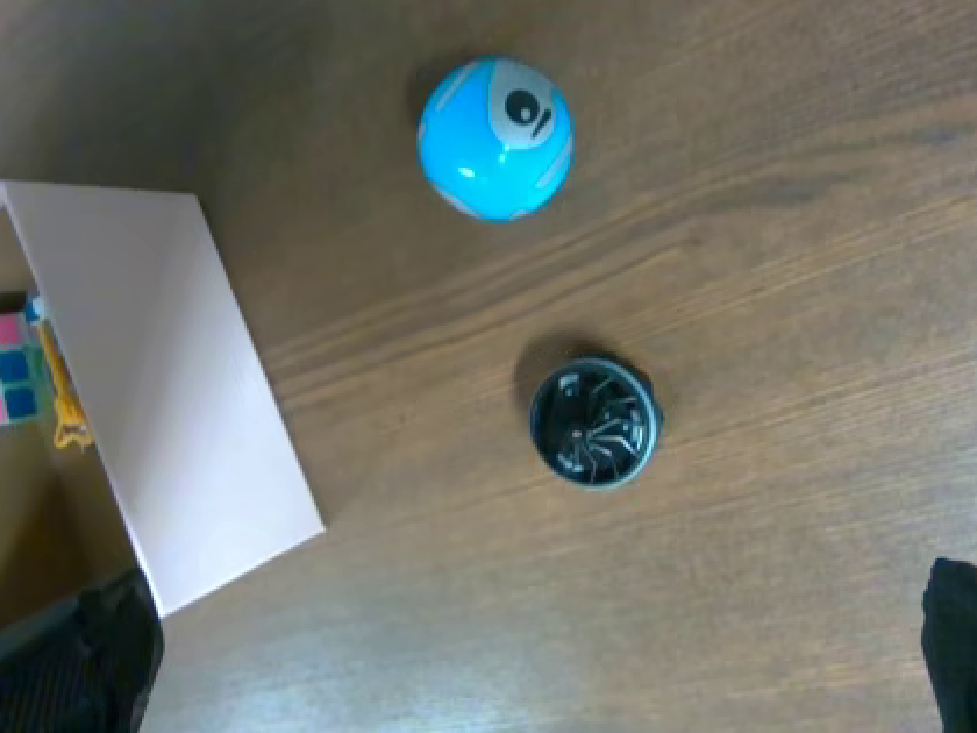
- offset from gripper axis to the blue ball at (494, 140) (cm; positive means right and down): -1.1, -2.2
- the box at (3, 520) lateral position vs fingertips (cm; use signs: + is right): -29.6
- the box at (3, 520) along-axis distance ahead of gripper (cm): 26.8
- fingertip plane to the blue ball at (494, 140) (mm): 201
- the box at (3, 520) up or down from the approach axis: down
